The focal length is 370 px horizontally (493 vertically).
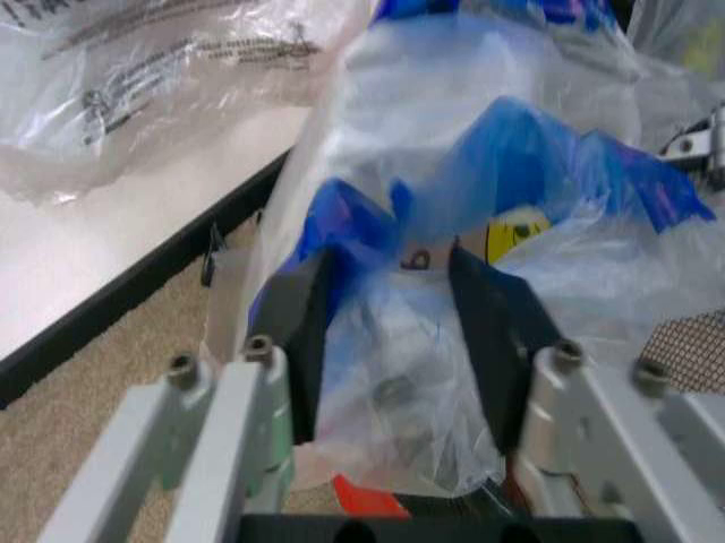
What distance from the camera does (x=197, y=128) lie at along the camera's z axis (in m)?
0.371

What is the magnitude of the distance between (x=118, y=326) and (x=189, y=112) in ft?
0.891

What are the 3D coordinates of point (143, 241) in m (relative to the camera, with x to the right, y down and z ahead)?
(-0.282, -0.027, 0.469)

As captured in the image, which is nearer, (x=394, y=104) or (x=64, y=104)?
(x=394, y=104)

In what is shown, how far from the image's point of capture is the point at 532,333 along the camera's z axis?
0.093 meters

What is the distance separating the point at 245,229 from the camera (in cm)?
57.0

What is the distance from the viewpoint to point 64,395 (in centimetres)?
45.1

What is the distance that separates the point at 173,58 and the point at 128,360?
0.307m

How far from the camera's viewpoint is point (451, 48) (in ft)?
0.597

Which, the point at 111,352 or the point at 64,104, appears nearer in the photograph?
the point at 64,104

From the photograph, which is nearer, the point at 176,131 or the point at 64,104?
the point at 64,104

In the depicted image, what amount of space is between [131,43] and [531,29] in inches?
12.06

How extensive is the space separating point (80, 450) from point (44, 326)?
11.9 centimetres

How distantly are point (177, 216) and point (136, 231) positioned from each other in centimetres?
5.1

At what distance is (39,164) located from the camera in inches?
11.36

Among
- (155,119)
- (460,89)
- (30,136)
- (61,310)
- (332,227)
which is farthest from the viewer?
(61,310)

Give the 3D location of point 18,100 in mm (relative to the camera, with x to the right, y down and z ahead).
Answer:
(-250, -92, 264)

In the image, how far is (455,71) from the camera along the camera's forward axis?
0.177m

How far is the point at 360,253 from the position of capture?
0.447ft

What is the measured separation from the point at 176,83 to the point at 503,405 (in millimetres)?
357

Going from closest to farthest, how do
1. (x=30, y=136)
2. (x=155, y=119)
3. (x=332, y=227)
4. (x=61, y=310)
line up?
(x=332, y=227), (x=30, y=136), (x=155, y=119), (x=61, y=310)

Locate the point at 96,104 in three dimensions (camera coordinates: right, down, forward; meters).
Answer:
(-0.219, -0.102, 0.299)

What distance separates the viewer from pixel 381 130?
15.6 cm
